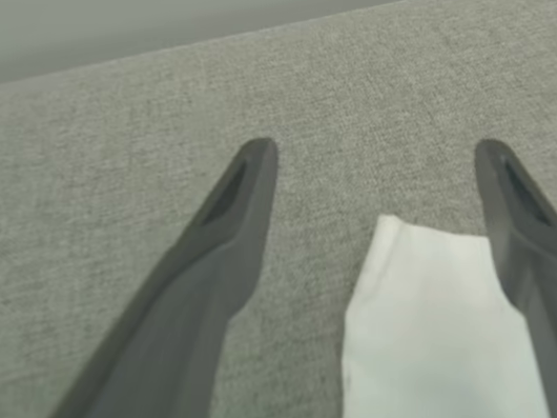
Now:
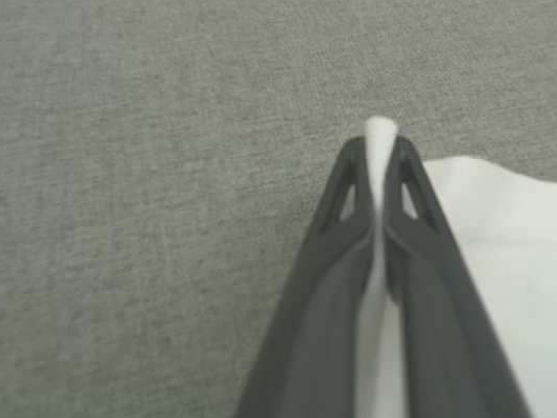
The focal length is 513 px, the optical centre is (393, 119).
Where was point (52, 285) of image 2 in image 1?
out of view
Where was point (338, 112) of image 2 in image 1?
[398, 198]
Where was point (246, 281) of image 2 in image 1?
[307, 417]
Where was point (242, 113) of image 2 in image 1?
[293, 209]
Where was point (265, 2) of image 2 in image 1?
[312, 77]
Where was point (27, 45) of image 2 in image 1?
[76, 152]
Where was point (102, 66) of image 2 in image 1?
[149, 168]
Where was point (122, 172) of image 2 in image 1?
hidden
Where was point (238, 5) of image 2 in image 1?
[284, 84]
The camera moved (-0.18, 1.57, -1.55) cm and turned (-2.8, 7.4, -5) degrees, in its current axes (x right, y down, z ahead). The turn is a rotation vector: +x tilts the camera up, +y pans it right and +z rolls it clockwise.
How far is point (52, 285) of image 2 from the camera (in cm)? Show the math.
In image 1: out of view, so can't triangulate
Estimated depth ≈ 11.0 cm
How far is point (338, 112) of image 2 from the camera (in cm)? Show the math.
In image 1: (398, 198)
Lens distortion: small
Corrected for the turn = (398, 198) rotated by (2.8, -7.4, 5) degrees = (326, 170)
Disparity in y = 170 - 112 = 58 px
Pixels from centre = 170 - 119 = 51 px
Depth = (focal length × move down - pixels from centre × move ahead) / disparity = (513 × 1.57 - 51 × (-1.55)) / 58 = (805.41 - (-79.05)) / 58 = 884.46 / 58 = 15.2 cm
